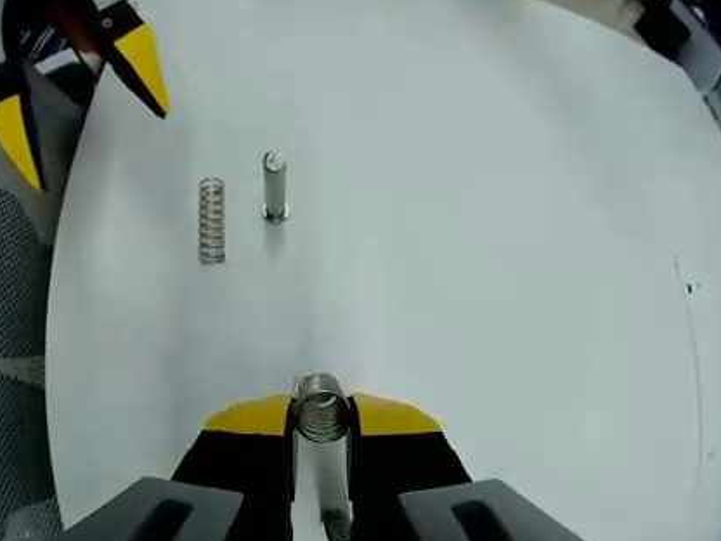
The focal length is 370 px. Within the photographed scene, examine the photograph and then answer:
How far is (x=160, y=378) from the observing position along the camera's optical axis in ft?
0.582

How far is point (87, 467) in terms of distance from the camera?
0.486 feet

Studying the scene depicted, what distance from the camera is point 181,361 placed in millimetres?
184

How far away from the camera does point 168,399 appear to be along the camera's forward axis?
175mm

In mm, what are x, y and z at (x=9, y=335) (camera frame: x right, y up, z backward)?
(-225, -51, -155)

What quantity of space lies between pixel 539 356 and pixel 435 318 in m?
0.085

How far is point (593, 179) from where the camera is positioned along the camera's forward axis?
0.992 feet

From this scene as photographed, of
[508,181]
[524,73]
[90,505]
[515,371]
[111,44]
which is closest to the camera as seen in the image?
[111,44]

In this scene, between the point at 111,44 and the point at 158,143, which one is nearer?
the point at 111,44

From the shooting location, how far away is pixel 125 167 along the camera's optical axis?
213 millimetres

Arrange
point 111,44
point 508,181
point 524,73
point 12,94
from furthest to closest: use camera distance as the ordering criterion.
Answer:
1. point 524,73
2. point 508,181
3. point 111,44
4. point 12,94

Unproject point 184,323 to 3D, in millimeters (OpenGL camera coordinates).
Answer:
(-99, -32, -191)

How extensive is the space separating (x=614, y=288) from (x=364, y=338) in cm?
22.8

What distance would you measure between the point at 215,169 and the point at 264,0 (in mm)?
225

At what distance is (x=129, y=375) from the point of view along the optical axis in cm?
17.3

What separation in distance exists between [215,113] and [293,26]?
0.134 meters

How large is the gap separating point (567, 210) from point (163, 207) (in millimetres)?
314

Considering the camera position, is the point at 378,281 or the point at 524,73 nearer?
the point at 378,281

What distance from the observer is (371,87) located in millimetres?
277

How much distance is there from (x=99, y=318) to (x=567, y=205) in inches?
14.24

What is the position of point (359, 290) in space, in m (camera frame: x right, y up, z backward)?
(0.000, -0.012, -0.219)

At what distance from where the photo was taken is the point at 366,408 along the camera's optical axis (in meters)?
0.105

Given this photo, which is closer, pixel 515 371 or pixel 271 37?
pixel 515 371
